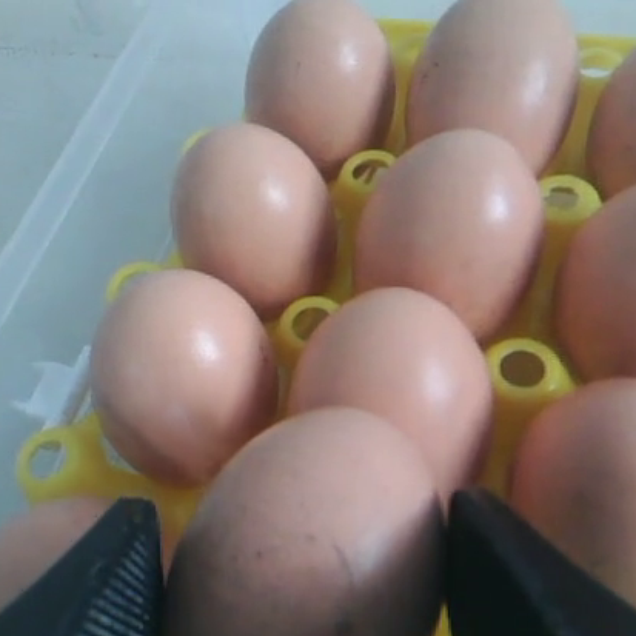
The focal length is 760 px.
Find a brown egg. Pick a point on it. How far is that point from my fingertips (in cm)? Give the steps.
Where the fingertips would meet: at (301, 552), depth ~ 12.0 cm
Brown egg: at (302, 607), depth ~ 10.0 cm
Ahead = object depth - fingertip depth = 10.0 - 12.0 = -2.0 cm
Right of the fingertips ~ 0.0 cm
Down from the fingertips ~ 0.2 cm
Straight-line distance = sqrt(ahead**2 + right**2 + down**2) = sqrt((-2.0)**2 + 0.0**2 + 0.2**2) = 2.0 cm
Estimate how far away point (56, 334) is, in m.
0.24
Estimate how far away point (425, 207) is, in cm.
14.7
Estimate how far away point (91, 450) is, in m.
0.17
